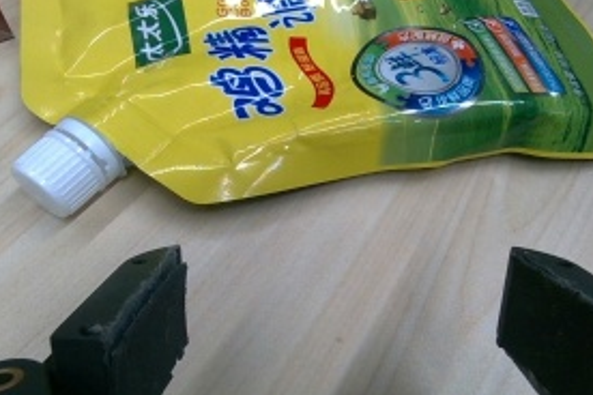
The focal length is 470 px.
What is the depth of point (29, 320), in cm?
11.9
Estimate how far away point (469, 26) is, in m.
0.160
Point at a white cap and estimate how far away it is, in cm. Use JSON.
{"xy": [67, 168], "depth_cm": 12.8}
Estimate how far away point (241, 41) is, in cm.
15.1
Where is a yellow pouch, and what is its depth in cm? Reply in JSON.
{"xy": [321, 86], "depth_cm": 14.3}
